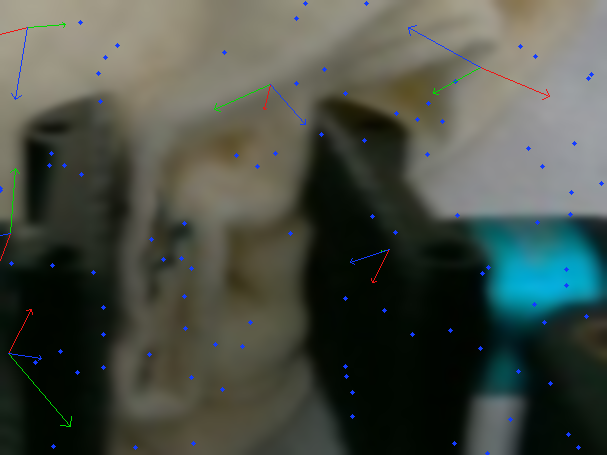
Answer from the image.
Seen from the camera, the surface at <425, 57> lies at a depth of 91 mm.
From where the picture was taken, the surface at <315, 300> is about 90 mm away.
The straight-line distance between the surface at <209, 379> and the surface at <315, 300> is 12 mm.
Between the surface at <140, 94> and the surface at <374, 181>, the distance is 27 mm.
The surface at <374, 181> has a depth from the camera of 81 mm.
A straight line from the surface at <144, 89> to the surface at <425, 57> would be 26 mm long.
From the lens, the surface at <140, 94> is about 95 mm away.
